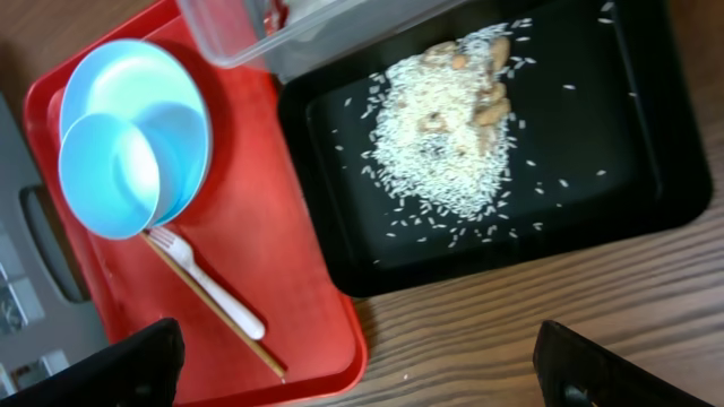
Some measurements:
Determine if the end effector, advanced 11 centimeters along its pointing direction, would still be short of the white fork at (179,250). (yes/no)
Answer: Yes.
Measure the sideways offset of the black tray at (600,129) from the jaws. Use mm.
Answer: Approximately 179 millimeters right.
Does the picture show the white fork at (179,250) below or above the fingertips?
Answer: In the picture, the white fork at (179,250) is above the fingertips.
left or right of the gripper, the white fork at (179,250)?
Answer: The white fork at (179,250)? left.
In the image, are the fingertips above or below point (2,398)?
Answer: In the image, the fingertips are above point (2,398).
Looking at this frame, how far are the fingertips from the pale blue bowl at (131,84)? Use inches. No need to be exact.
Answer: Roughly 15 inches.
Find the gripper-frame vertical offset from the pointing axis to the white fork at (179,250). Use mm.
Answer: In the gripper's frame, the vertical correction needed to align with the white fork at (179,250) is 133 millimeters down.
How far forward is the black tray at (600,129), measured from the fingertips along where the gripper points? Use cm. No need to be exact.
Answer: Roughly 20 centimeters.
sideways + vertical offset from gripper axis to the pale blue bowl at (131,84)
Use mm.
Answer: It's 232 millimeters left and 27 millimeters up in the gripper's frame.
